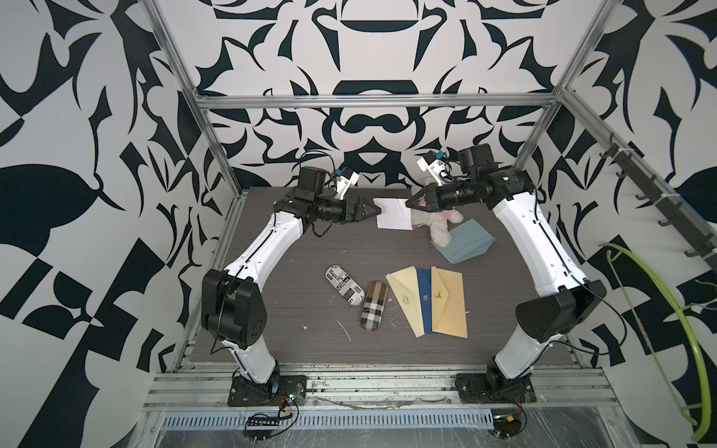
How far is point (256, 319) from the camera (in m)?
0.49
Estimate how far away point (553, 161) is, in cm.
96.2
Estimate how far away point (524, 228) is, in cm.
49.4
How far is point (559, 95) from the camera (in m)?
0.91
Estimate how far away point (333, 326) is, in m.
0.87
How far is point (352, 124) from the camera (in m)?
1.03
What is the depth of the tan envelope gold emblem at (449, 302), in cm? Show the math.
True size ≈ 20.6 cm
Opposite edges: (449, 270), (449, 333)
Apparent size = 333 − 270 = 63 px
Focal length ≈ 280 px
Distance from the camera = focal length × true size ÷ apparent size = 280 × 20.6 ÷ 63 = 91.6 cm
